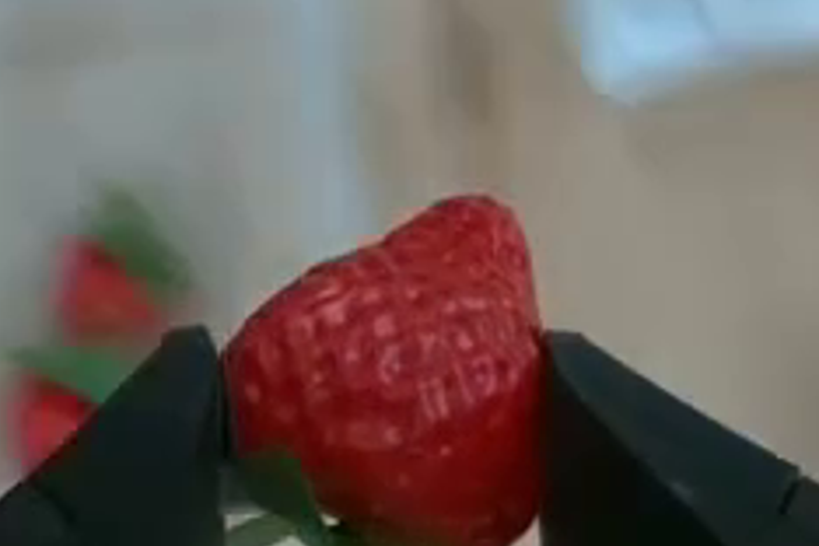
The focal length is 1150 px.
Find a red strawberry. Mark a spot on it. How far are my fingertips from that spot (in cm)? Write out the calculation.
Where the fingertips would meet: pixel (407, 384), depth ≈ 10.9 cm
Red strawberry: pixel (383, 362), depth ≈ 9.8 cm
Forward = object depth - fingertip depth = 9.8 - 10.9 = -1.1 cm
Right of the fingertips ≈ -0.3 cm
Down from the fingertips ≈ -0.4 cm
Distance = sqrt(forward^2 + right^2 + down^2) = sqrt((-1.1)^2 + (-0.3)^2 + (-0.4)^2) = 1.2 cm
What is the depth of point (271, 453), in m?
0.100
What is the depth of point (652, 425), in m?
0.086
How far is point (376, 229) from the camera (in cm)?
29.9
